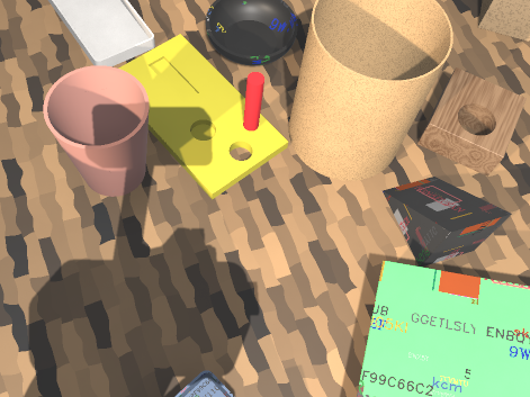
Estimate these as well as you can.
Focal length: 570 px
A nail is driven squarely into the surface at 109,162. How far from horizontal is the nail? 7 degrees
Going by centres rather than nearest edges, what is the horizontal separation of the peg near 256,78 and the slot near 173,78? 3.6 inches
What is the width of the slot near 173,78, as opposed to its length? 0.8 inches
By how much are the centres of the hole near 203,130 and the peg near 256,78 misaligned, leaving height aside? 1.8 inches
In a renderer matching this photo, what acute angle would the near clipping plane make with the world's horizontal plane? 30 degrees
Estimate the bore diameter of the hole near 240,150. 0.9 inches
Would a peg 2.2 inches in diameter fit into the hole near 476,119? No
